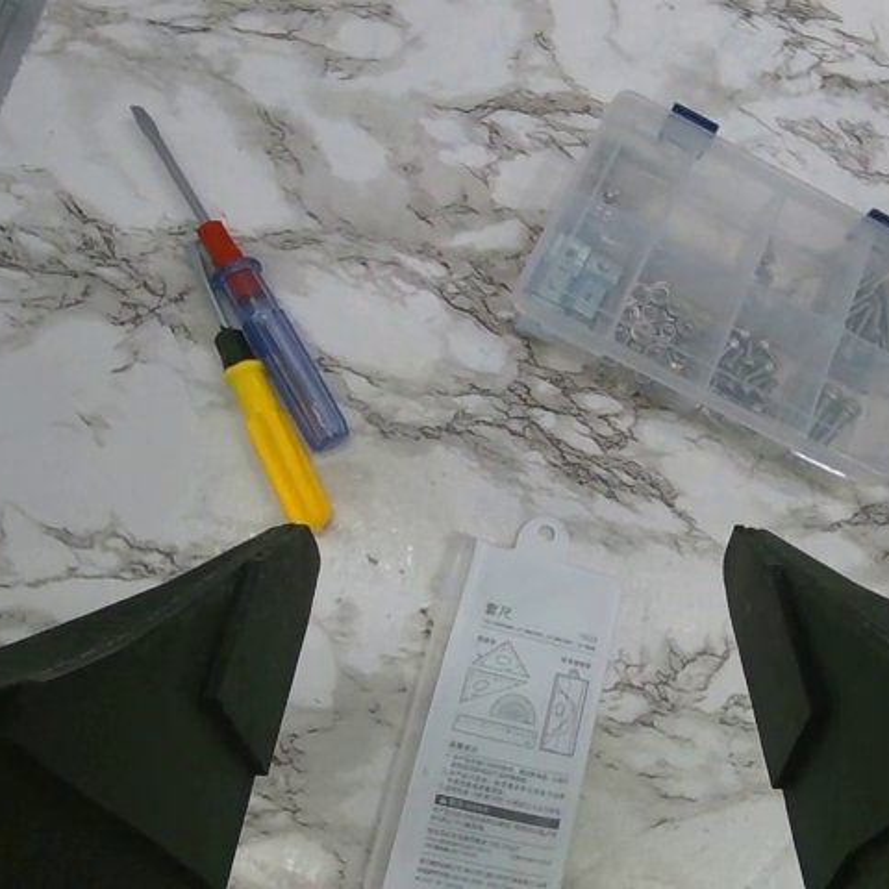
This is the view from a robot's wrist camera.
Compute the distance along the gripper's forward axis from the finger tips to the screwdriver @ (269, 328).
0.173 metres forward.
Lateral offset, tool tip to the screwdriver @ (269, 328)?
Looks like 0.122 metres to the left.
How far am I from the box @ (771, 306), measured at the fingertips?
0.278 metres.
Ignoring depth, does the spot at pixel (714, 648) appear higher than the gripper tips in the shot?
No.
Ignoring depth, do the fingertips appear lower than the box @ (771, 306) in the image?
Yes.
